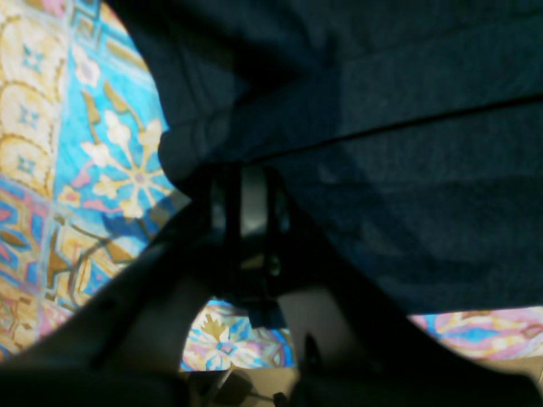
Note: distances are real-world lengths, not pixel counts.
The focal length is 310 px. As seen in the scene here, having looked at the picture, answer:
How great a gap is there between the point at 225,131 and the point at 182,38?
0.117 feet

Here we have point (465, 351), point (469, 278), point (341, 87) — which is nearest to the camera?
point (341, 87)

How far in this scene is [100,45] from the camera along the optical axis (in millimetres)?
121

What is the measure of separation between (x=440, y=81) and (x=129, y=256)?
0.561ft

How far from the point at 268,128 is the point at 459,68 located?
64 millimetres

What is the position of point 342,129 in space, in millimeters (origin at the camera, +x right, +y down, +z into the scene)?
(25, -27, 114)

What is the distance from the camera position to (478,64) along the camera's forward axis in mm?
103

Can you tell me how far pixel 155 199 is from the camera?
154 millimetres

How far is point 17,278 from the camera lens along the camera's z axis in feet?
0.653

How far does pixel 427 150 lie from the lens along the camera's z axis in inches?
4.60

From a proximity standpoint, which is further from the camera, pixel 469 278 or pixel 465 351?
pixel 465 351

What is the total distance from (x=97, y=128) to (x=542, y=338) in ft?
0.809

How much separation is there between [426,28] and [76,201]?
6.92 inches

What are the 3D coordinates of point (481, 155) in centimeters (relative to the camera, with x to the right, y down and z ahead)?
(7.5, -1.7, 11.7)

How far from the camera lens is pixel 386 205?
12.9 centimetres

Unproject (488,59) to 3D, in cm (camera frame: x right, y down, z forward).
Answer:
(6.8, -4.5, 10.2)

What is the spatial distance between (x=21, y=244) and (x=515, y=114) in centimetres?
25.9

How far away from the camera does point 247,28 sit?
0.103 m

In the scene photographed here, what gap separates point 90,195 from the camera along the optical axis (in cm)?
15.8

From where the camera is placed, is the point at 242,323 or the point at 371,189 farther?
the point at 242,323

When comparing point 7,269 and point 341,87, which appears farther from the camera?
point 7,269

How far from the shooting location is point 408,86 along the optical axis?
0.108m

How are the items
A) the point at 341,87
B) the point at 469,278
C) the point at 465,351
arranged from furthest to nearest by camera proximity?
the point at 465,351, the point at 469,278, the point at 341,87
